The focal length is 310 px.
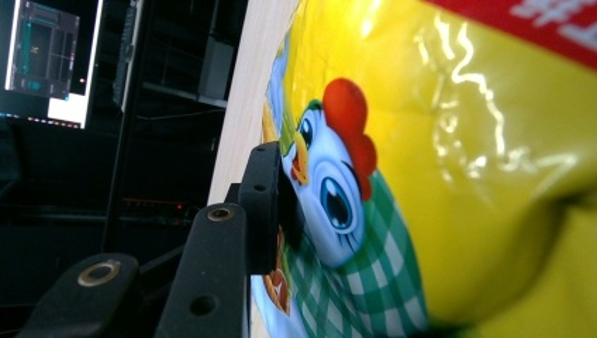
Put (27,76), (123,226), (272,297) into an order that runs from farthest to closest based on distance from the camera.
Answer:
(123,226) → (27,76) → (272,297)

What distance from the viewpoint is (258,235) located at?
8.5 cm

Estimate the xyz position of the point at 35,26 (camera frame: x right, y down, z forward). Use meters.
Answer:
(-1.147, -0.628, 1.330)

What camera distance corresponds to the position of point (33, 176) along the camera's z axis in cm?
148.7

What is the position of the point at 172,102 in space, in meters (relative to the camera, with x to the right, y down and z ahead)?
(-0.726, -0.389, 1.763)

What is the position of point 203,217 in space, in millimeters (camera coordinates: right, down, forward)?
(-23, 12, 76)

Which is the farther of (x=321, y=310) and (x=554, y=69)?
(x=321, y=310)

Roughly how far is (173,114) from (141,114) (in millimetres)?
172

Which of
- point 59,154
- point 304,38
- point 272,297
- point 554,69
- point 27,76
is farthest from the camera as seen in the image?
point 59,154

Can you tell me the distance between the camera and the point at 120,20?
157.0 cm

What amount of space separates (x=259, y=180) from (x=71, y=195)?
1894 mm

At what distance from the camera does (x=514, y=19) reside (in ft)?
0.14

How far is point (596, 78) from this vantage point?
38 mm

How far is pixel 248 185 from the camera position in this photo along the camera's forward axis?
87 mm

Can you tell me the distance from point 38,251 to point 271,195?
196.2 cm

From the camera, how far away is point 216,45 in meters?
1.56

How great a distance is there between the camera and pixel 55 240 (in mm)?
1532

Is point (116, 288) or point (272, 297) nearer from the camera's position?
point (116, 288)

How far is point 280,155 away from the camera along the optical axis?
99mm

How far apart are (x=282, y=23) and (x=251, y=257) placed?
373 millimetres

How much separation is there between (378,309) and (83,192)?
1908mm

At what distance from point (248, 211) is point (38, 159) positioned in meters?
1.85

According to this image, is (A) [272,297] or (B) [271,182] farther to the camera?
(A) [272,297]
